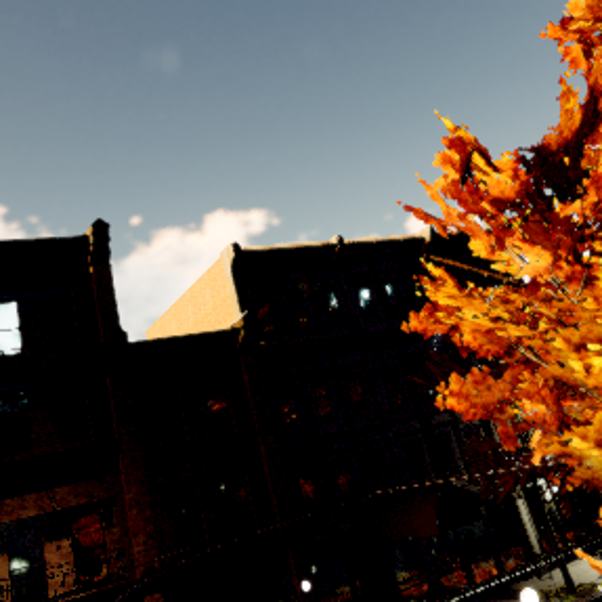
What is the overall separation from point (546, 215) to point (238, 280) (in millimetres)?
18331

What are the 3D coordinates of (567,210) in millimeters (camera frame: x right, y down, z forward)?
(3340, -1232, 8752)

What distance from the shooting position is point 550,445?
10.00 meters

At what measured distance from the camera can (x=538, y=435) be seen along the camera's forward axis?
10364 mm

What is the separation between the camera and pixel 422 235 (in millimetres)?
31953

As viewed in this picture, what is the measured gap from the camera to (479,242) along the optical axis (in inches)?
495

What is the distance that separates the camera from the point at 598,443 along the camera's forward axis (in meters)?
9.38

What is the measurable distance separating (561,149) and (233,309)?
18.0 m

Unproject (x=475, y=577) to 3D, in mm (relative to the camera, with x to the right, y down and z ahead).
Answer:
(6354, 9991, 28102)

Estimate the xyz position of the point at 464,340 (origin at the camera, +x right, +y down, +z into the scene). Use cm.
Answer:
(258, 51, 1133)

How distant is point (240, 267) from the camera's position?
2708 cm

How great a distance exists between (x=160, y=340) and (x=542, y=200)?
15743mm

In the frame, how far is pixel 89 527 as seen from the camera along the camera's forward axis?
21451mm

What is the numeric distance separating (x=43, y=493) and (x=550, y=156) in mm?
17629

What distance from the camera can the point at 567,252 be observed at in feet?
32.0

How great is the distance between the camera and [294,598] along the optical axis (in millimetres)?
23780

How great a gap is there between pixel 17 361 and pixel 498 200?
1724 cm

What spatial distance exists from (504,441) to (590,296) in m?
2.33
